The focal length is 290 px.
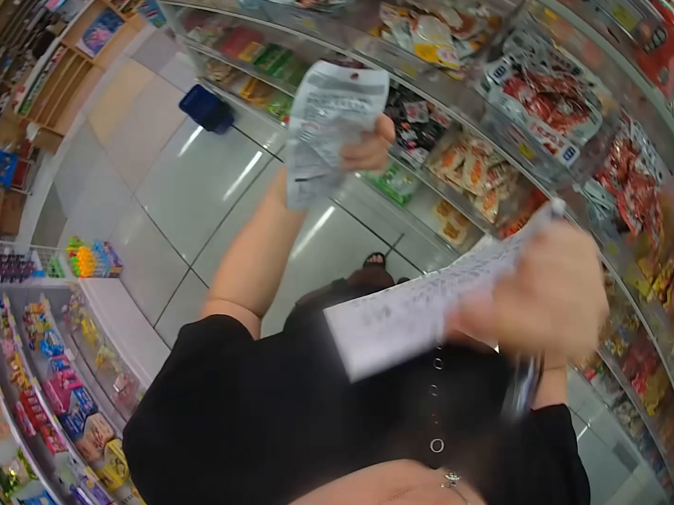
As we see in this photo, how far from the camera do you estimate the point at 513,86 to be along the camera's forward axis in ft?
1.122

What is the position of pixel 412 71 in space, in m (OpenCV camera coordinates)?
(0.131, -0.314, 0.418)

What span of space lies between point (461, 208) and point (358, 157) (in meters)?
0.511

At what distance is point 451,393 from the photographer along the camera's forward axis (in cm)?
20.1

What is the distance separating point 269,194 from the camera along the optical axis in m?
0.341

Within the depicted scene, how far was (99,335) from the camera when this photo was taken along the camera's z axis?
1.003 meters

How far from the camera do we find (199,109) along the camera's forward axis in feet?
4.353

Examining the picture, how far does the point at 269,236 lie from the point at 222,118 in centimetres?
141.9

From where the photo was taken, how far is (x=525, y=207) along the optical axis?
25.11 inches

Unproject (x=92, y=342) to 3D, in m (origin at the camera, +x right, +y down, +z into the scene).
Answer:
(-1.303, 0.482, 1.068)

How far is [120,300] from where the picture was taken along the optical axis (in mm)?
1324

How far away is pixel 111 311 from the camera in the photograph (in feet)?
4.008

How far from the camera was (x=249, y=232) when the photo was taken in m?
0.342

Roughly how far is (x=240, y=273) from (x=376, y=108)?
244mm

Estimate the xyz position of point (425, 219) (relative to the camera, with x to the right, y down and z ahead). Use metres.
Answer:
(0.300, -0.110, 0.943)
